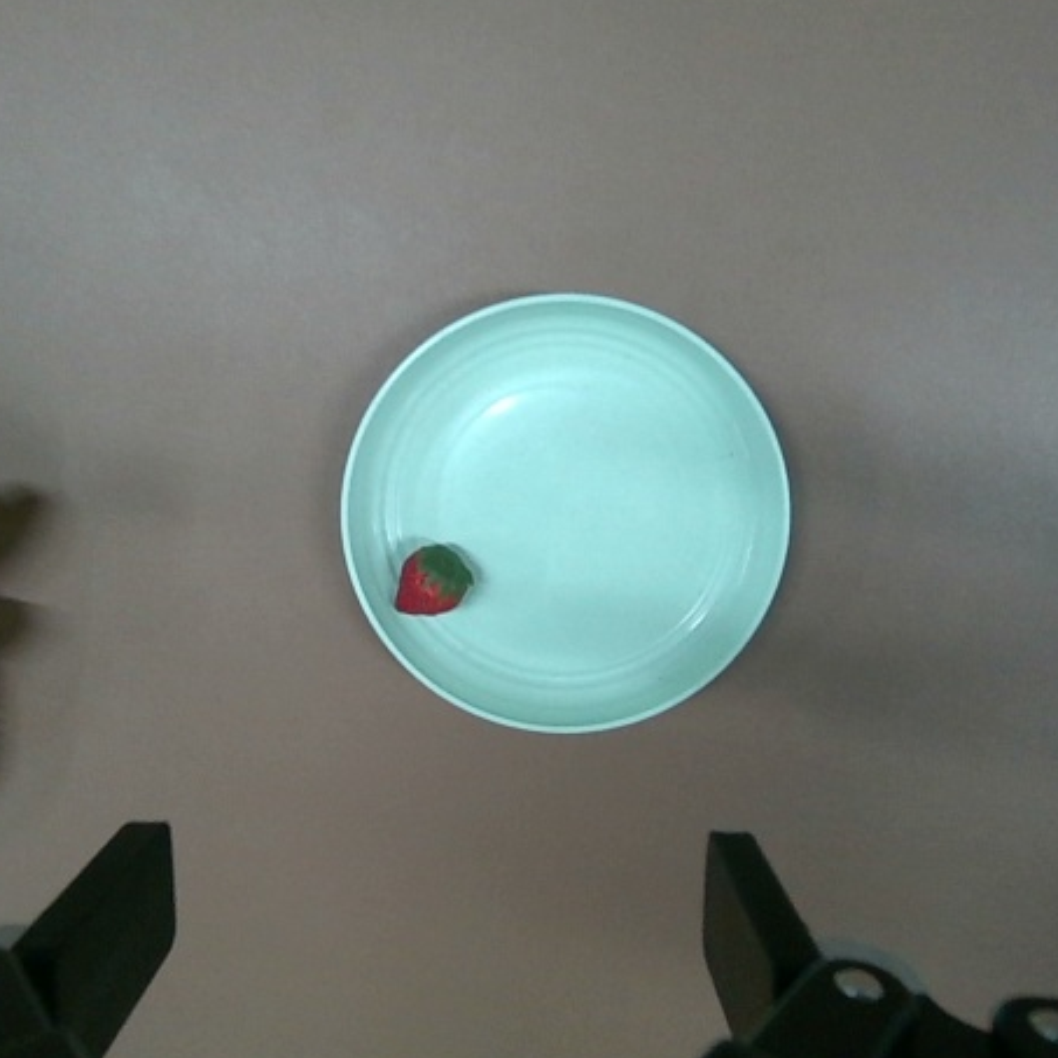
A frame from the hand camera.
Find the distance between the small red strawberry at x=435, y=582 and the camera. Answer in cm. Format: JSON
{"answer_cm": 41}

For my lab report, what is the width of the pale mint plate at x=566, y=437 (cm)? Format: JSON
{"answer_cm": 20}

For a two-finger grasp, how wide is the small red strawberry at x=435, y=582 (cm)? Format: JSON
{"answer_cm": 3}

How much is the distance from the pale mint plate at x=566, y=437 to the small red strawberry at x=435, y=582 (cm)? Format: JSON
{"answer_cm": 9}

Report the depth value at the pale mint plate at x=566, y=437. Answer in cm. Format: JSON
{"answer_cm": 41}

